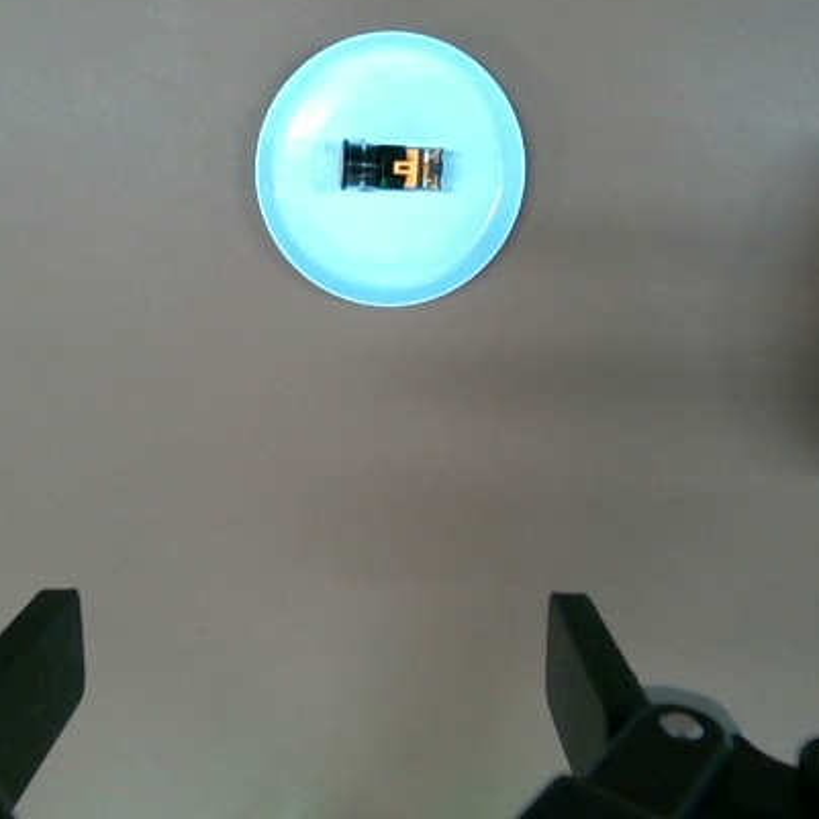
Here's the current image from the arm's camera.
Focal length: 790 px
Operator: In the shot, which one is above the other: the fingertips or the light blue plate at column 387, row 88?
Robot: the light blue plate at column 387, row 88
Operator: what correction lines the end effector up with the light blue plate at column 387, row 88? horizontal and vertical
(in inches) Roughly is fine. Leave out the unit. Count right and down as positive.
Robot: 1, -8
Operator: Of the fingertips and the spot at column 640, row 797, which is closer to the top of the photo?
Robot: the fingertips
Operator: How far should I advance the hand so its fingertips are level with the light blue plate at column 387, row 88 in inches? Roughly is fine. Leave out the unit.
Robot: 16
